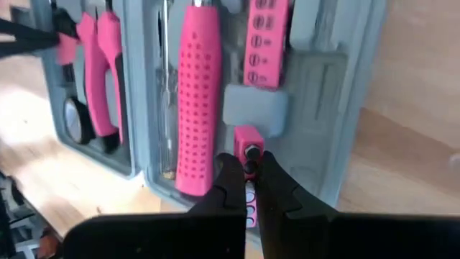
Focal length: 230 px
the pink handle near (198,101) side-to-side offset from the fingertips: left: 2.7 centimetres
Vertical direction from the gripper's centerline to the pink handle near (198,101) in wrist view: up
distance from camera to the pink handle near (198,101): 12.2 centimetres
